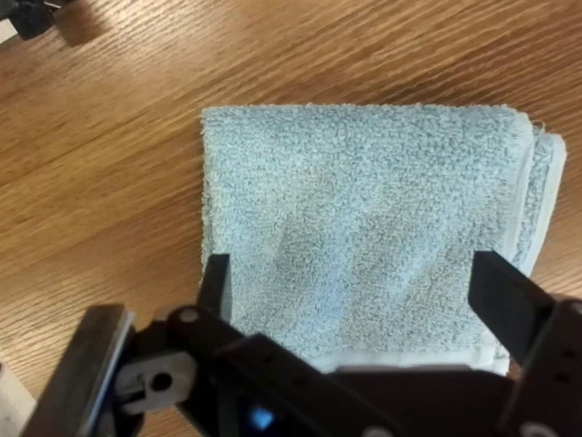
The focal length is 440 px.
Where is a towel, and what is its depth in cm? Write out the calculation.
Position in the image: (359, 195)
Edge pixels: (203, 234), (543, 240)
Apparent size = sqrt((543 - 203)^2 + (240 - 234)^2) = 340 px
Real size: about 18.3 cm
Distance = focal length * real size / apparent size = 440 * 18.3 / 340 = 23.7 cm
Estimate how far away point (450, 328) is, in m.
0.246
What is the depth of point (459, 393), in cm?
8.8
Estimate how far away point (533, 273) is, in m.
0.263
